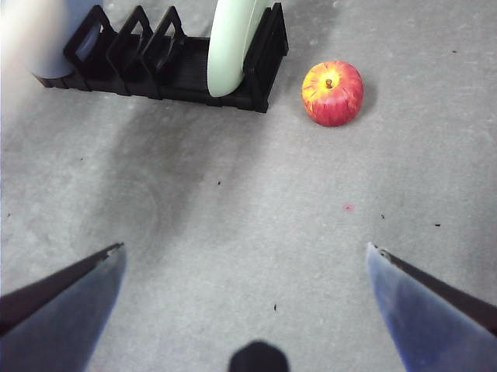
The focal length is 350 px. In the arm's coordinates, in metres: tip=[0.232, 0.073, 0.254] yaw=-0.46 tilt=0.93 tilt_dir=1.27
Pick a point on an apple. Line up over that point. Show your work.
Apple: at (331, 85)
Spot straight below the gripper: (301, 340)
Gap right in the picture ≈ 0.055 m
Gap up in the picture ≈ 0.254 m
Picture right, in the arm's axes = (cos(yaw), sin(yaw)) = (cos(-0.46), sin(-0.46)) = (0.896, -0.444)
Picture up, in the arm's axes = (-sin(yaw), cos(yaw)) = (0.444, 0.896)
Move = gap right * picture right + gap up * picture up = 0.055 * (0.896, -0.444) + 0.254 * (0.444, 0.896) = (0.162, 0.203) m
Target = tip + move = (0.232, 0.073) + (0.162, 0.203) = (0.394, 0.276) m
Distance to move = sqrt(0.162^2 + 0.203^2) = 0.260 m
Already lined up (within 0.02 m)? 0.260 >= 0.02, so no
